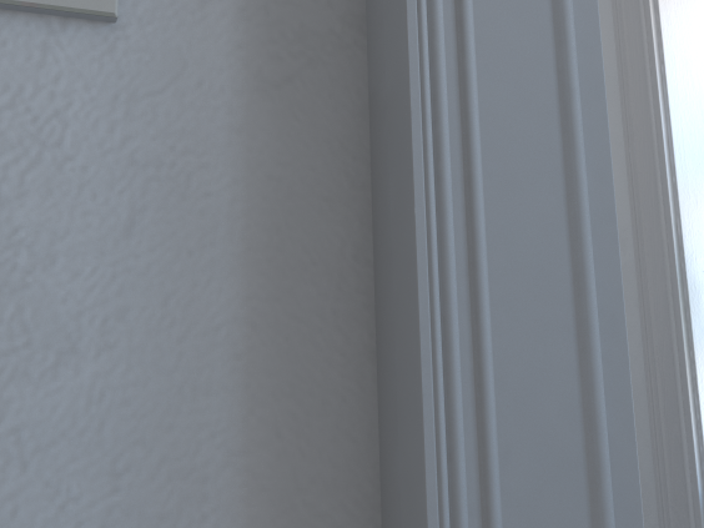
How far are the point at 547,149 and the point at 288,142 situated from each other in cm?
12

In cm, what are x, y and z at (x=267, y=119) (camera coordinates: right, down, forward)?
(-4, -7, 51)

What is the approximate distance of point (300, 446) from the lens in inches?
18.9

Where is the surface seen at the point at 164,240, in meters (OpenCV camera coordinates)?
(-0.08, -0.01, 0.48)

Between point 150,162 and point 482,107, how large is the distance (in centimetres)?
15

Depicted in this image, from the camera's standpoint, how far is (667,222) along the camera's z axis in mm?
3085

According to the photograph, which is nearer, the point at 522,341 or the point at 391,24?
the point at 522,341

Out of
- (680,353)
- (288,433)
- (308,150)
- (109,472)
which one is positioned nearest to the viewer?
(109,472)

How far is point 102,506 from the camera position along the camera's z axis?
45 centimetres

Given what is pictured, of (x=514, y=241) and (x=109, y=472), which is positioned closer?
(x=109, y=472)

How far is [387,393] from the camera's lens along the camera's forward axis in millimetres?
487

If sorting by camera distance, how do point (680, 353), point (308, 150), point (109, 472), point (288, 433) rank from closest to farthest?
point (109, 472) → point (288, 433) → point (308, 150) → point (680, 353)

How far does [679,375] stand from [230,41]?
2.68m

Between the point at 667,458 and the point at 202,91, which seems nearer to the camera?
the point at 202,91

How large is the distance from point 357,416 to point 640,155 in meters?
2.87

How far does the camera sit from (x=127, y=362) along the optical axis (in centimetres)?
46

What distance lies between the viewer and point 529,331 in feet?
1.57

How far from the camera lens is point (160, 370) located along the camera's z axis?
1.53 feet

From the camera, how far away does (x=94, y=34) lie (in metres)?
0.49

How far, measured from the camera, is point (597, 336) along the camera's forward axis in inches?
19.2

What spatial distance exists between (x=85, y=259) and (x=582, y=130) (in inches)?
9.1

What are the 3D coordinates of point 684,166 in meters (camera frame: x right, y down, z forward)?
(0.93, -0.27, 3.11)

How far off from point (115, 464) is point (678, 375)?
2727 mm
